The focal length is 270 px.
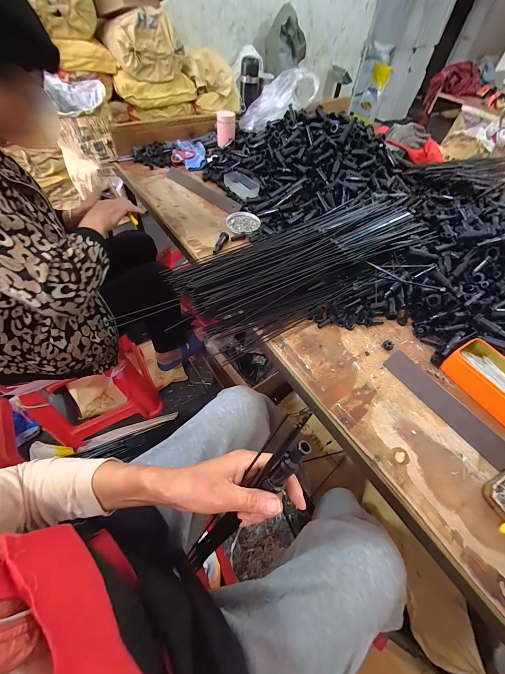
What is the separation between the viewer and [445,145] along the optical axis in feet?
5.564

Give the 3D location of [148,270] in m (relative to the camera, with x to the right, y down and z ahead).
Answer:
(-0.331, -0.211, 0.854)

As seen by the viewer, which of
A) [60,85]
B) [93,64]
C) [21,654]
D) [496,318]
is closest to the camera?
[21,654]

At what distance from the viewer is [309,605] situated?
34.7cm

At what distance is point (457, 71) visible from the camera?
1604mm

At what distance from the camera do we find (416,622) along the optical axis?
64.9 cm

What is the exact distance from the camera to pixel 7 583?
0.192m

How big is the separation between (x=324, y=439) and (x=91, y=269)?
1002 mm

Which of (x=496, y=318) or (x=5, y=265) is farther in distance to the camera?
(x=496, y=318)

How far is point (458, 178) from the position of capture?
783mm

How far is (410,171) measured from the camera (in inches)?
33.49

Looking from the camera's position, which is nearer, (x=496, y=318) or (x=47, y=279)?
(x=47, y=279)

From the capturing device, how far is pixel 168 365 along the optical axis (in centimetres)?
112.6

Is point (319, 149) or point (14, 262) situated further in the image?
point (319, 149)

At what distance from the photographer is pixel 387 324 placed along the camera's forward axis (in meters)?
0.554

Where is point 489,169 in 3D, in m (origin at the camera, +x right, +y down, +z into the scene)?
(0.811, -0.573, 0.919)

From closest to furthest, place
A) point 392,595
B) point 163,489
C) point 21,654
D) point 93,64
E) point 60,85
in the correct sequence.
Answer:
point 21,654
point 163,489
point 392,595
point 60,85
point 93,64

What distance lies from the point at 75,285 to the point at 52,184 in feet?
6.052

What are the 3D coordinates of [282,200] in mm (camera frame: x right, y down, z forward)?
(85, -389, 765)

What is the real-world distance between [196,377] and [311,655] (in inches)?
40.73

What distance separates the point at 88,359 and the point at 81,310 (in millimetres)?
264

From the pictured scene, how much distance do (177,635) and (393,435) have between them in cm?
39.6

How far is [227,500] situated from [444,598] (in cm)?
85.9
